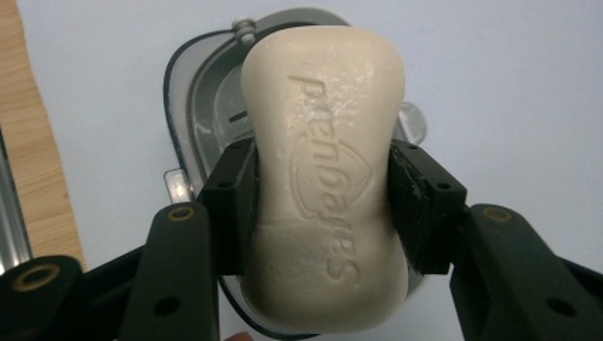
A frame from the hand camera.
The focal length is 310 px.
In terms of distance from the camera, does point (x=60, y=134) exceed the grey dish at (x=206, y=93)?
yes
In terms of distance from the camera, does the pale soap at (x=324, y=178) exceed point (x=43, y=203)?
no
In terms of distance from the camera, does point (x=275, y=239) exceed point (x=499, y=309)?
yes
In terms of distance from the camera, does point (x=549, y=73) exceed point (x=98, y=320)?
yes
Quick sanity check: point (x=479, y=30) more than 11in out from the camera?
no
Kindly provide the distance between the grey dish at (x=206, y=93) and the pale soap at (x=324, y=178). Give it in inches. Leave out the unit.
3.1
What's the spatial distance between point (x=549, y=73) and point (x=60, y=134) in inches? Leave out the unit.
10.8
